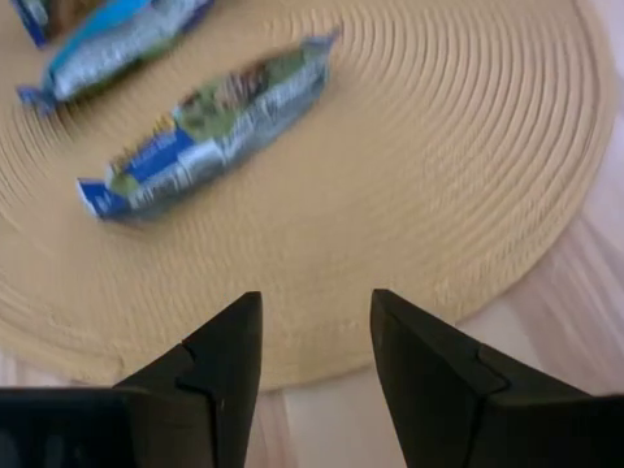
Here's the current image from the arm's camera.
<question>what's the real distance pixel (x=167, y=346) to pixel (x=450, y=66)
(a) 187 millimetres
(b) 414 millimetres
(c) 126 millimetres
(d) 278 millimetres</question>
<answer>(a)</answer>
<question>distance from camera to pixel (x=372, y=42)?
(a) 136 millimetres
(b) 225 millimetres</question>
<answer>(b)</answer>
<question>Find the distance between pixel (x=167, y=346) and the camera.
(a) 78 millimetres
(b) 152 millimetres</question>
<answer>(b)</answer>
<question>Camera distance of pixel (x=364, y=399)?
(a) 80 millimetres
(b) 148 millimetres</question>
<answer>(b)</answer>
<question>Who's farther from the camera here, pixel (x=183, y=76) or pixel (x=510, y=277)?
(a) pixel (x=510, y=277)
(b) pixel (x=183, y=76)</question>
<answer>(b)</answer>
